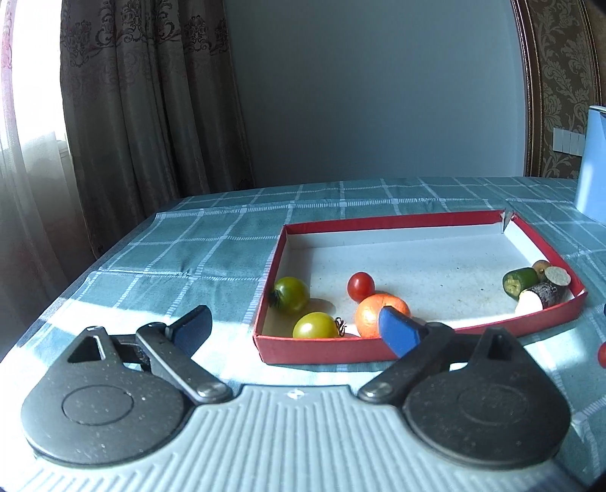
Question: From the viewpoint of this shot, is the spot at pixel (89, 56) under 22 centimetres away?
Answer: no

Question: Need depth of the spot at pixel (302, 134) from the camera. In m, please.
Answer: From where the picture was taken, the spot at pixel (302, 134) is about 1.159 metres away.

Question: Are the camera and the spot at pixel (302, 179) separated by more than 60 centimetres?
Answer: yes

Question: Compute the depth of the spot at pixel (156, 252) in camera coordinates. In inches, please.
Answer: From where the picture was taken, the spot at pixel (156, 252) is about 15.9 inches away.

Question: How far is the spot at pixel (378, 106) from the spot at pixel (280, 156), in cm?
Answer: In the real scene, the spot at pixel (378, 106) and the spot at pixel (280, 156) are separated by 49.6 centimetres, point to point.

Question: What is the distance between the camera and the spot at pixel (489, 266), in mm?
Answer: The depth of the spot at pixel (489, 266) is 265 millimetres.

